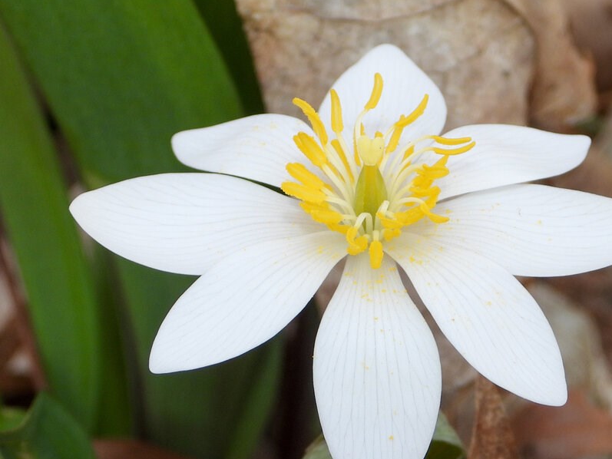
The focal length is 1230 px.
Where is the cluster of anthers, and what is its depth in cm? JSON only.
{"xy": [369, 175], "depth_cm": 10.3}
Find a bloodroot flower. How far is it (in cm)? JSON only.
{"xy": [379, 233], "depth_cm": 10.2}
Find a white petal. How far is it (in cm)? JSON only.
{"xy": [375, 381], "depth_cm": 9.2}
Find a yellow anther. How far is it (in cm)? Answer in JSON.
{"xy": [312, 120], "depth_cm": 10.1}
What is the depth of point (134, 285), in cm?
11.7
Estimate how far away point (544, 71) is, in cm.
13.4
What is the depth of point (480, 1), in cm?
12.2
